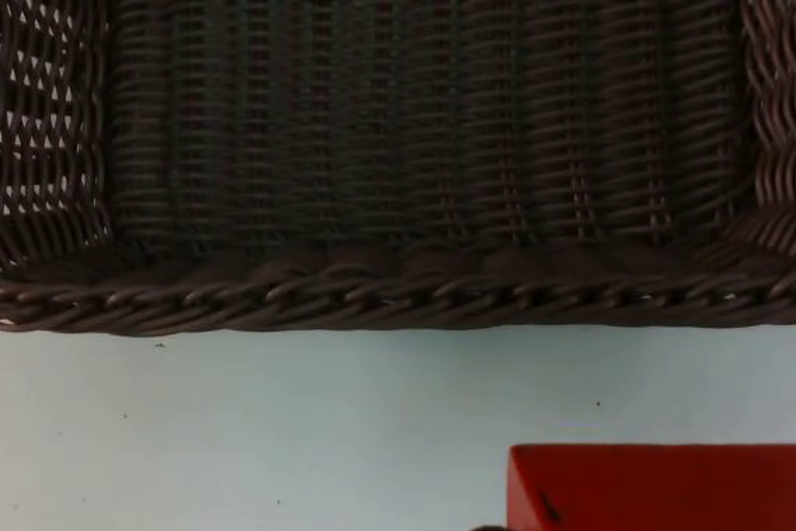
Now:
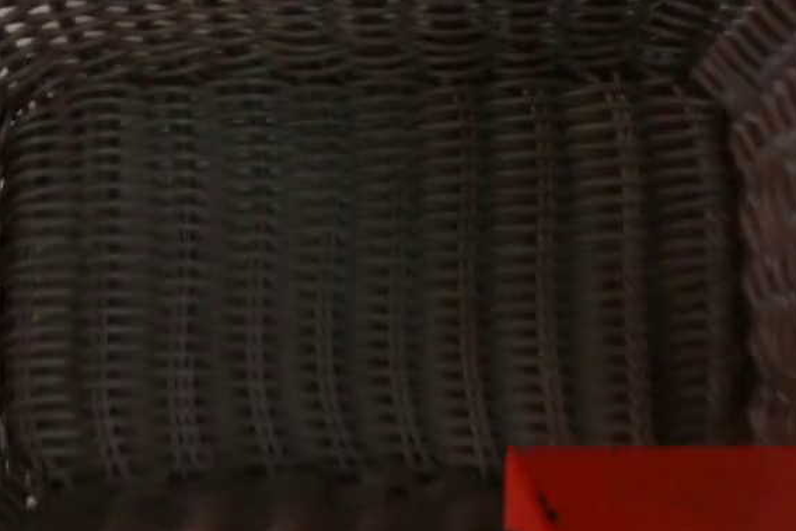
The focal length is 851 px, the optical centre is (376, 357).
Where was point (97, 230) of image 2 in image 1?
[185, 56]
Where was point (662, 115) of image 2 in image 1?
out of view
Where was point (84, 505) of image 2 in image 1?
[176, 269]
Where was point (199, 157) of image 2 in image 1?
out of view
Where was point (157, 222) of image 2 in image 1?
[234, 48]
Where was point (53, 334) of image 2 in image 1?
[149, 140]
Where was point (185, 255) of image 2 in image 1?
[258, 73]
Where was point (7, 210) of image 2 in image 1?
[112, 45]
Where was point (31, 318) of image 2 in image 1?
[131, 128]
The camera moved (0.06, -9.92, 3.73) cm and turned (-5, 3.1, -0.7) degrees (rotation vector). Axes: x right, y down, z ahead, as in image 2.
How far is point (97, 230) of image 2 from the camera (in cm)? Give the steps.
In image 1: (185, 56)
Lens distortion: small
Without the rotation = (185, 56) rotated by (5, -3.1, 0.7) degrees = (132, -38)
Disparity in y = -38 - 230 = -268 px
Pixels from centre = -38 - 357 = -395 px
Depth = (focal length × move down - pixels from centre × move ahead) / disparity = (851 × (-9.92) - (-395) × 3.73) / (-268) = (-8441.92 - (-1473.35)) / (-268) = -6968.57 / (-268) = 26.0 cm
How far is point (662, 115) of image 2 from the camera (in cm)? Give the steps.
In image 1: out of view, so can't triangulate
Estimated depth ≈ 26.1 cm
